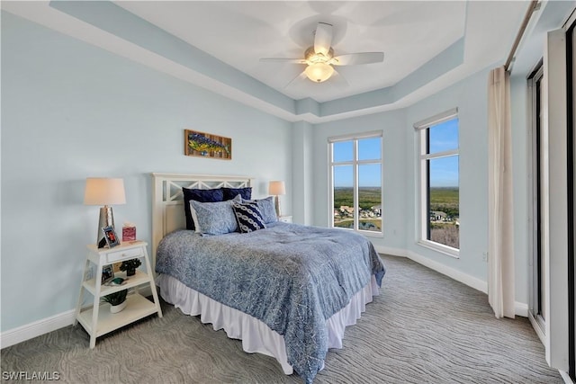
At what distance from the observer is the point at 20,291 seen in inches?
75.6

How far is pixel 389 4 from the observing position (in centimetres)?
213

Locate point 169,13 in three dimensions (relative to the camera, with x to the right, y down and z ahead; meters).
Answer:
(-1.13, -1.70, 2.27)

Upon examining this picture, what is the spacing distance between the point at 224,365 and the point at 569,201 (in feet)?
8.35

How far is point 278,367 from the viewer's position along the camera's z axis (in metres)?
1.66

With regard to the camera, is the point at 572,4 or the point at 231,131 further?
the point at 231,131

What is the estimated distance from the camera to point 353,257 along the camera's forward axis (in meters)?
2.22

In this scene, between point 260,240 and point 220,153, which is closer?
point 260,240

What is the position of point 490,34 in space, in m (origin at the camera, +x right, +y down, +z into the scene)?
(1.81, -1.41, 2.13)

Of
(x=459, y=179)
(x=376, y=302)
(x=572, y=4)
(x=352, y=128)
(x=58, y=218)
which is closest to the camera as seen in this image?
(x=572, y=4)

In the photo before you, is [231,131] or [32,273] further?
[231,131]

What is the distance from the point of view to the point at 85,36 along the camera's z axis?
2.19 m

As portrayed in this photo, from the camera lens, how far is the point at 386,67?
3314 mm

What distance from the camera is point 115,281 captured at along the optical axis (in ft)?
6.81

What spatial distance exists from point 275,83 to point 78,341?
12.5 ft

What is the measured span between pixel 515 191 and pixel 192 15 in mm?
3586

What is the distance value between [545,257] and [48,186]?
3.86 metres

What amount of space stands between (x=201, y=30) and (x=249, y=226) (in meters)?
2.17

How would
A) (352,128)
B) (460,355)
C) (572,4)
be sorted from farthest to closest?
(352,128) → (460,355) → (572,4)

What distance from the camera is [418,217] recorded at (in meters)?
4.01

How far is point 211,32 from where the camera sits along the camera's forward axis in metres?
2.55

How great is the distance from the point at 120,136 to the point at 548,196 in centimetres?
366

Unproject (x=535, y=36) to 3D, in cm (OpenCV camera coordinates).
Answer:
(181, -113, 173)
